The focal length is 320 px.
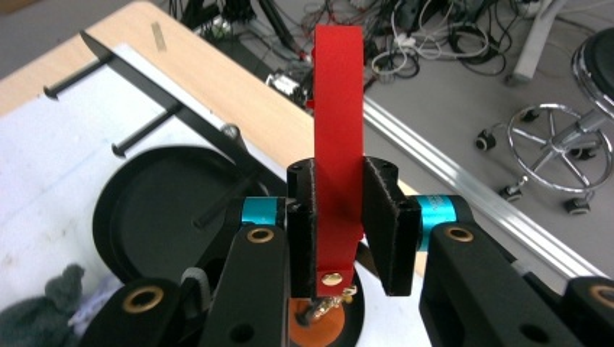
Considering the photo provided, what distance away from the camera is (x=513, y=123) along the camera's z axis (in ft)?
3.38

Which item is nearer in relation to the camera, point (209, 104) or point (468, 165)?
point (209, 104)

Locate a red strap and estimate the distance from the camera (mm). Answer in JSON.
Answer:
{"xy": [336, 138], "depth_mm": 103}

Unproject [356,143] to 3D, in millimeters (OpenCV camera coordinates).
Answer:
(16, -10, 103)

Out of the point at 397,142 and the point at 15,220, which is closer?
the point at 15,220

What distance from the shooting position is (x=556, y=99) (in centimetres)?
118.0

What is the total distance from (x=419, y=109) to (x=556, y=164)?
48.2 centimetres

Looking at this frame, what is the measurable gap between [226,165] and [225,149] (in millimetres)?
187

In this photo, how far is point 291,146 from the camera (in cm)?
40.0

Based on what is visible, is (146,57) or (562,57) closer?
(146,57)

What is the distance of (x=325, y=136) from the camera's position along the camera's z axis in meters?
0.10

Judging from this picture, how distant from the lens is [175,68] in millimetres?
454

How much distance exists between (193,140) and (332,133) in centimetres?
31.9

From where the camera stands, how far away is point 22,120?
0.40 m

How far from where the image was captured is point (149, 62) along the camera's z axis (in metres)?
0.44

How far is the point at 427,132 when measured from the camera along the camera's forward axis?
112.2 cm

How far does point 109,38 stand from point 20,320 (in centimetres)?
40.8

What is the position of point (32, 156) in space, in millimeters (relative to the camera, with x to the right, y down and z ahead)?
(-329, -19, 375)
